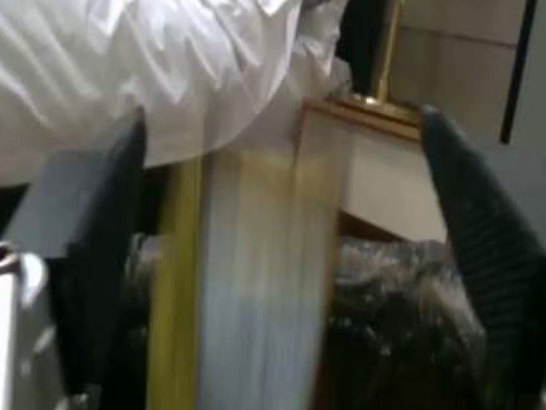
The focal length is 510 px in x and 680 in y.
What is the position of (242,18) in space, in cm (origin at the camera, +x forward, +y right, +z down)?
(85.8, -5.3, -24.0)

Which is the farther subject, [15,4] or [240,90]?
[240,90]

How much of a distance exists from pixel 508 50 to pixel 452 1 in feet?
0.534

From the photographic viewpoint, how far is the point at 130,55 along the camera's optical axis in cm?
70.9

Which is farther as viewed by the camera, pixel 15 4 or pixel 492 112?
pixel 492 112

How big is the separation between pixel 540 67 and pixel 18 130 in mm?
1066

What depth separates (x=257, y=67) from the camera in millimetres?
885

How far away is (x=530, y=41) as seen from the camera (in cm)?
115.5

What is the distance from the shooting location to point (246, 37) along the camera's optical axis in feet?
2.836

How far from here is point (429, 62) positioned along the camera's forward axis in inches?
51.13

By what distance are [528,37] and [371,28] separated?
0.374 metres

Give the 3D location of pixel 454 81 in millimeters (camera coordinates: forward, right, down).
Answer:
(1263, 443, -229)

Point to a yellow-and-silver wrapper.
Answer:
(252, 305)

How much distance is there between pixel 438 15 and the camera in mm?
1273

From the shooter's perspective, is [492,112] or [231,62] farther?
[492,112]

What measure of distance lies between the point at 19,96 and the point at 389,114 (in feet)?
2.469

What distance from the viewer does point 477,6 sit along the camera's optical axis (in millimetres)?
1213

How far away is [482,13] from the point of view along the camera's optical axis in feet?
3.966
